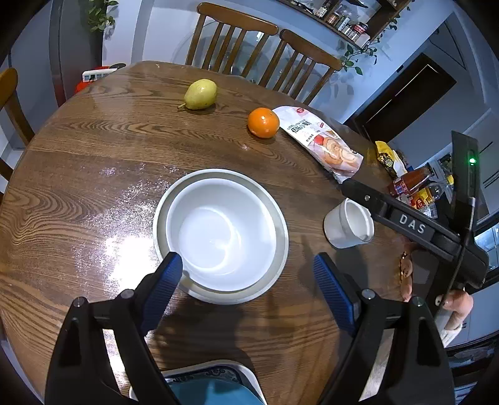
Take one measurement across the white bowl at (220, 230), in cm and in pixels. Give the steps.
True size: about 11.4 cm
Edges: (189, 185), (254, 283)
Size in pixels = sqrt((254 - 189)^2 + (283 - 185)^2) = 118 px
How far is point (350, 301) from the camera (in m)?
0.071
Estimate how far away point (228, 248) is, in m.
0.223
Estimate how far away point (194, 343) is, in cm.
16.4
